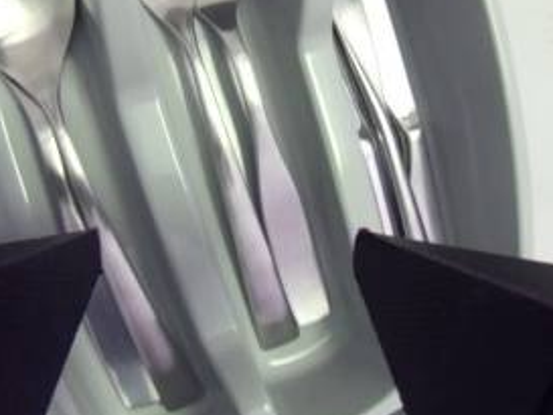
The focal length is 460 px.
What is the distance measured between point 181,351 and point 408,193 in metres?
0.11

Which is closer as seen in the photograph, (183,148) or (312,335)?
(183,148)

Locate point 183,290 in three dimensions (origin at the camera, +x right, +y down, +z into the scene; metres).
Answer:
(-0.031, 0.029, 0.155)

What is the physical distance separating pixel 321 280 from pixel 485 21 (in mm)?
121

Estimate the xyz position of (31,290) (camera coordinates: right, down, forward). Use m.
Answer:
(-0.041, 0.016, 0.070)

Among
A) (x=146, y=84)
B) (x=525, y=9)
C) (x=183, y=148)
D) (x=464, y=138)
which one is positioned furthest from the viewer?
(x=525, y=9)

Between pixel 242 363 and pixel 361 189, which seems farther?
pixel 361 189

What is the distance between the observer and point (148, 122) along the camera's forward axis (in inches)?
5.51

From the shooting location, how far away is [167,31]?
15.2 cm

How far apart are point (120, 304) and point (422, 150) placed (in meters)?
0.14

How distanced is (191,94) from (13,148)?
2.67 inches

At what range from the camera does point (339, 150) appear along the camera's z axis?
0.17 metres

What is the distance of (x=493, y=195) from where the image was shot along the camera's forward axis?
179mm

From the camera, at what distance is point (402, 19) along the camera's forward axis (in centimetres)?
18.1

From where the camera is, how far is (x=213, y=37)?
0.16m

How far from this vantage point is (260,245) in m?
0.17

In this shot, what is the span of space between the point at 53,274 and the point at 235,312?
91 mm

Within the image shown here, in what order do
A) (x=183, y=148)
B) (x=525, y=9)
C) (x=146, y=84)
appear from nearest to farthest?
(x=146, y=84) → (x=183, y=148) → (x=525, y=9)

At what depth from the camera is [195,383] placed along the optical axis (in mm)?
173

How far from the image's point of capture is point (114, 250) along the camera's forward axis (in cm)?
16.1

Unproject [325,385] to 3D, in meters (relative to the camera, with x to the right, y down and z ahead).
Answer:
(0.020, 0.070, 0.170)
